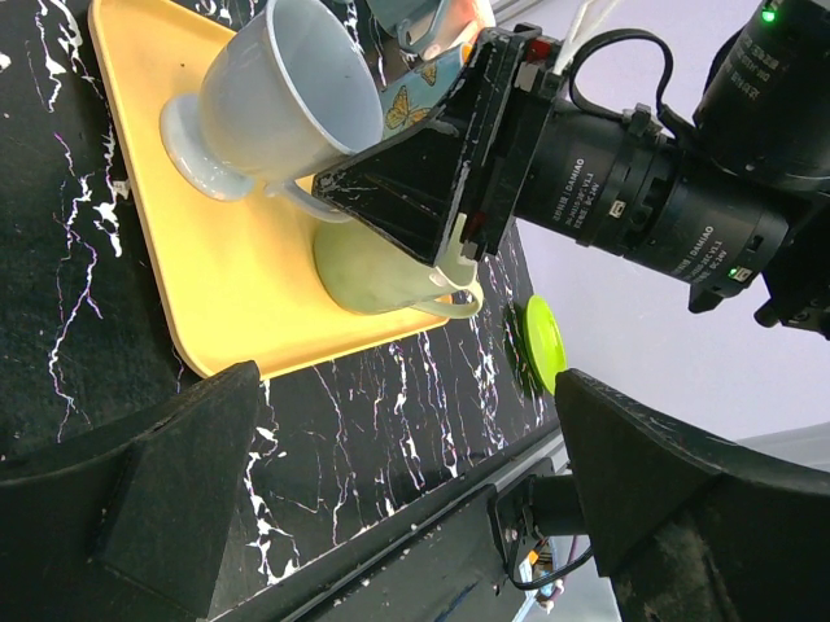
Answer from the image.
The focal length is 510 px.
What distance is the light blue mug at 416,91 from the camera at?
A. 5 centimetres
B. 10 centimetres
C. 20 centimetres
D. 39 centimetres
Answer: D
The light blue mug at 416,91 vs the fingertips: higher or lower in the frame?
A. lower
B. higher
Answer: B
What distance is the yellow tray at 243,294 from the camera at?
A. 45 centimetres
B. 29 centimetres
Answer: B
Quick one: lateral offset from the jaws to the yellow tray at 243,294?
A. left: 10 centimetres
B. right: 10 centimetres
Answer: A
